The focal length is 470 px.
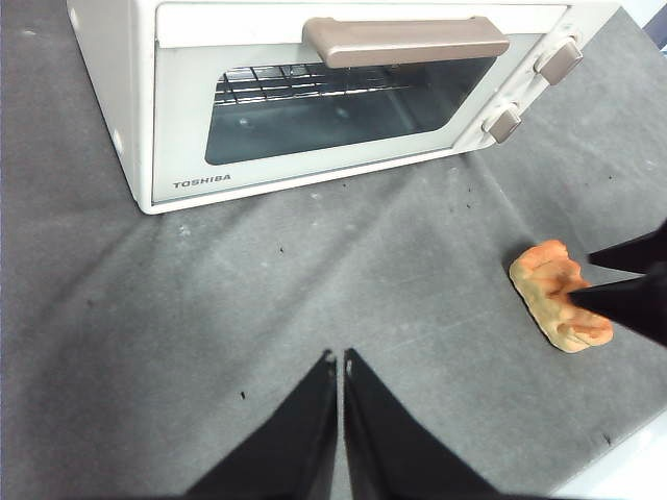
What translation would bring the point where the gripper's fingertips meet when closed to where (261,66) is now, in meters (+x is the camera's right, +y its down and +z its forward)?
(-0.044, -0.129, 0.130)

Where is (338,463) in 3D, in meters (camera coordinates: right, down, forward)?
(-0.002, 0.149, 0.332)

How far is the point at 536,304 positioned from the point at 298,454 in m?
0.41

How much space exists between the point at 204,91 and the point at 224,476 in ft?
0.76

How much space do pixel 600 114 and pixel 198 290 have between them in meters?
0.63

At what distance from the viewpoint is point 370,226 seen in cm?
44.0

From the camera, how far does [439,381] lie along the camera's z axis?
0.39 m

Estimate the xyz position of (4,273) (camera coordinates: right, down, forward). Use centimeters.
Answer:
(-22.3, 1.5, 31.4)

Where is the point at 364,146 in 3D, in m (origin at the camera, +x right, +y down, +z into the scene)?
(0.019, -0.088, 0.398)

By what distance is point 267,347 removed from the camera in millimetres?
351

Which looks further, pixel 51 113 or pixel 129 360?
pixel 51 113

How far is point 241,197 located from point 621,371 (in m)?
0.40

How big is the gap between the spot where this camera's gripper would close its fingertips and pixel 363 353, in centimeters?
25.0

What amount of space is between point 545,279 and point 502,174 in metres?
0.16

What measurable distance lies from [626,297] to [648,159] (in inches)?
16.48

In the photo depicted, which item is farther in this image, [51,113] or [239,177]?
[51,113]

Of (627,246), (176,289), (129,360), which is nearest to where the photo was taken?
(129,360)

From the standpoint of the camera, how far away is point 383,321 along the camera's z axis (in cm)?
39.7

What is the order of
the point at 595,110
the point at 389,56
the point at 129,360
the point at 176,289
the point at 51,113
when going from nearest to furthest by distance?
the point at 389,56, the point at 129,360, the point at 176,289, the point at 51,113, the point at 595,110

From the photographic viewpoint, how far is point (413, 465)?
0.07 metres

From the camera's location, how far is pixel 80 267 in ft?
1.09

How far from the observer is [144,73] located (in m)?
0.23

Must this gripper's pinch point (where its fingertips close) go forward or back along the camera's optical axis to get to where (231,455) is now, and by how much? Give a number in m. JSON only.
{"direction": "back", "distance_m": 0.058}

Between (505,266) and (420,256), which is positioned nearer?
(420,256)

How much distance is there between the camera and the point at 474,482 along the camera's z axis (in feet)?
0.22

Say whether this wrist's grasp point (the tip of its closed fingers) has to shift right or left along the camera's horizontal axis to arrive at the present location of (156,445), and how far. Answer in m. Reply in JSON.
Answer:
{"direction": "left", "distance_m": 0.115}

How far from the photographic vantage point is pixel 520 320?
1.478 ft
